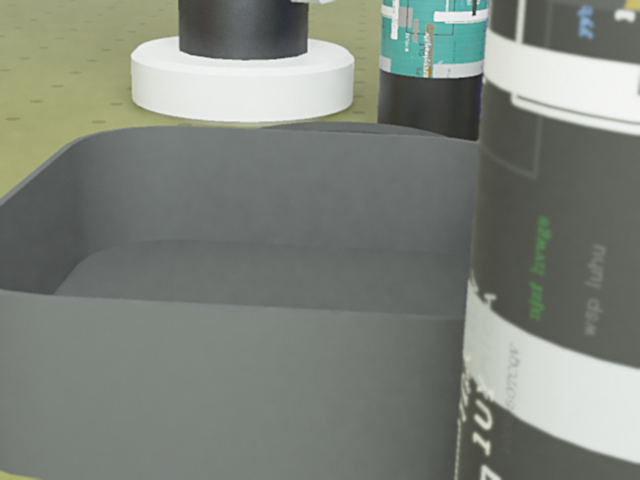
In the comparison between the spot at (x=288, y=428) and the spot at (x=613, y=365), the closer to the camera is the spot at (x=613, y=365).
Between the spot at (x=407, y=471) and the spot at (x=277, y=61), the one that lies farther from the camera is the spot at (x=277, y=61).
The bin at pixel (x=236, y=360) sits 28 cm from the camera.
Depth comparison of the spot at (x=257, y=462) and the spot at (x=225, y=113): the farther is the spot at (x=225, y=113).
